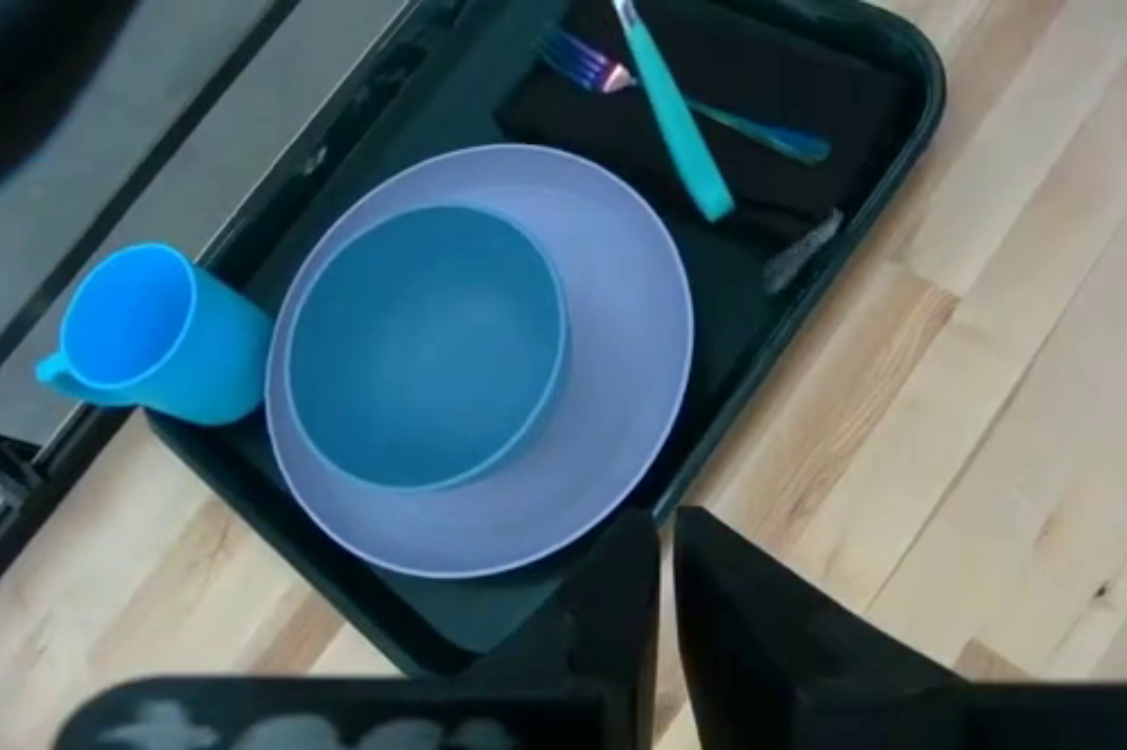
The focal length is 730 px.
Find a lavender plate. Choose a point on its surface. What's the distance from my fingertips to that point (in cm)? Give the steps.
Where the fingertips would meet: at (671, 541), depth ~ 11.0 cm
Lavender plate: at (475, 529), depth ~ 39.7 cm
Forward = object depth - fingertip depth = 39.7 - 11.0 = 28.7 cm
Right of the fingertips ~ -8.0 cm
Down from the fingertips ~ 4.4 cm
Straight-line distance = sqrt(forward**2 + right**2 + down**2) = sqrt(28.7**2 + (-8.0)**2 + 4.4**2) = 30.1 cm
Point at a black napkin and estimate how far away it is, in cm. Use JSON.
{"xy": [746, 68], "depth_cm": 44.1}
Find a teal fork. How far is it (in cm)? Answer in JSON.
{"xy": [590, 68], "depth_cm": 47.0}
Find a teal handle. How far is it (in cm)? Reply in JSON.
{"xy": [692, 157], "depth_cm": 42.0}
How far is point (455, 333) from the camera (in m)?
0.426
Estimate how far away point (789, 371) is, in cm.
39.2
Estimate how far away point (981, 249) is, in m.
0.385
